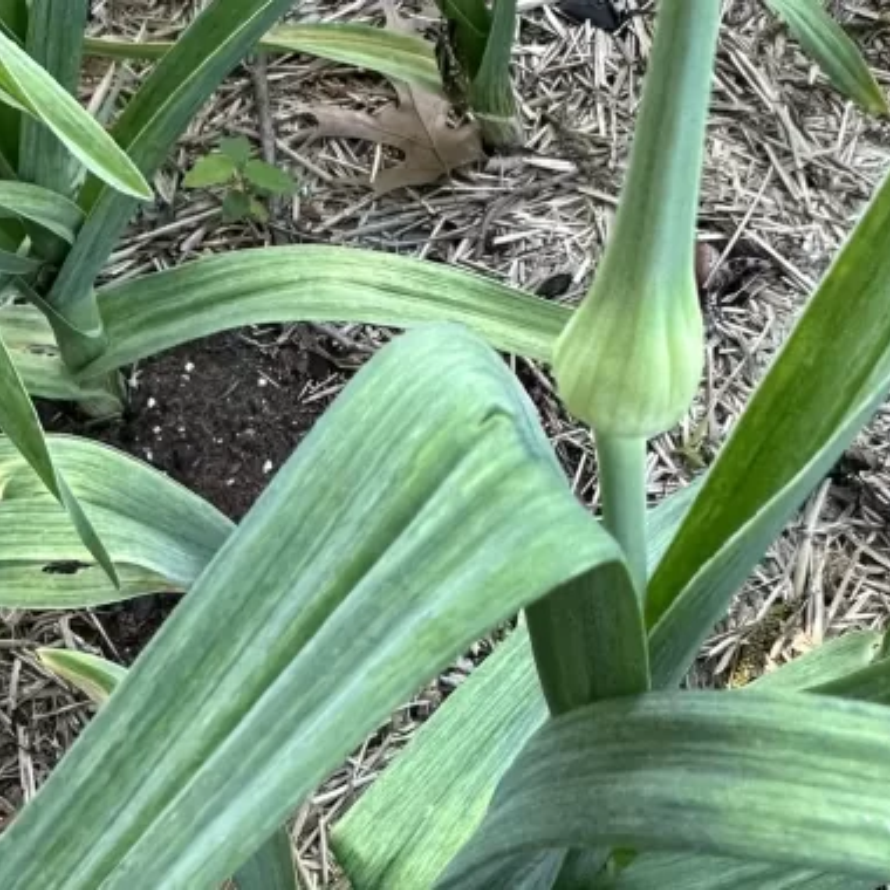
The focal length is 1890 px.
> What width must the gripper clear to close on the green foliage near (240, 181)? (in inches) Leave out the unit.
1.9
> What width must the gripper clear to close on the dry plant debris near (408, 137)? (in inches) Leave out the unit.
2.2
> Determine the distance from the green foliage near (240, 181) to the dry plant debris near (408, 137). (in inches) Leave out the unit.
3.9
